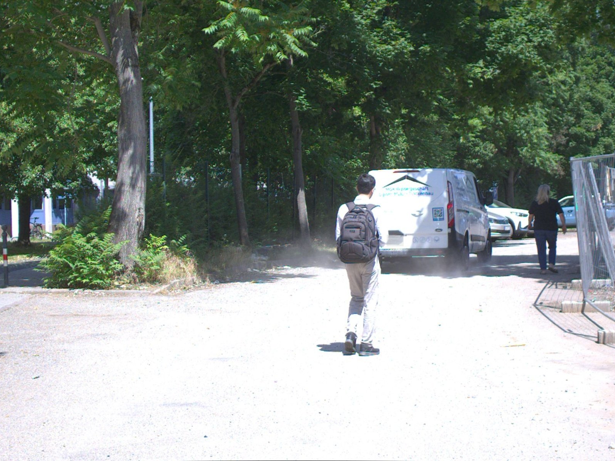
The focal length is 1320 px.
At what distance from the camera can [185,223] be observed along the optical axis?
2467 cm

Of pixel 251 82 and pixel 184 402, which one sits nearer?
pixel 184 402

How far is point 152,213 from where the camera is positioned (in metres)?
21.4

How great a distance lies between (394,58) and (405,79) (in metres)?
1.99

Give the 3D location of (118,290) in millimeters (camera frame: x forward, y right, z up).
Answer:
(20459, -2944, -927)

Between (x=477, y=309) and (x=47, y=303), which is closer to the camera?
(x=477, y=309)

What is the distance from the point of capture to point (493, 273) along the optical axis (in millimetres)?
24513

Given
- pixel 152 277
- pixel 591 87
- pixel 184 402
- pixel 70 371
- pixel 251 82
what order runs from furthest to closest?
1. pixel 591 87
2. pixel 251 82
3. pixel 152 277
4. pixel 70 371
5. pixel 184 402

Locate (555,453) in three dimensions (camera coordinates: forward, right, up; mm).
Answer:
(8201, 1542, -1373)

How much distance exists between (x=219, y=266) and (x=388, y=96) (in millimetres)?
10864

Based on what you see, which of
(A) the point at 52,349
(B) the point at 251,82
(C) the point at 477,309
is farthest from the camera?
(B) the point at 251,82

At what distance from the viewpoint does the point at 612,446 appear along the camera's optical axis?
852 centimetres

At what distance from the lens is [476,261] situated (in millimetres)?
24850

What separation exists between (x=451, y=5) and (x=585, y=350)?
2559 centimetres

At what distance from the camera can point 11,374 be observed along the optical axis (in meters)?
11.7

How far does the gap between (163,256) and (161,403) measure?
1142 centimetres

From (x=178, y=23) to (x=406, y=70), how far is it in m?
8.84

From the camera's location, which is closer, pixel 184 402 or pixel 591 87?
pixel 184 402

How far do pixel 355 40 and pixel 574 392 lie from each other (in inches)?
627

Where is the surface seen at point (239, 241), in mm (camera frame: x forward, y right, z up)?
(27784, -1435, -241)

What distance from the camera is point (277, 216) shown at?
103 ft

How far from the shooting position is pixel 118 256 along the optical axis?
20884 mm

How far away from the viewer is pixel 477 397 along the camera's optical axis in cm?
1045
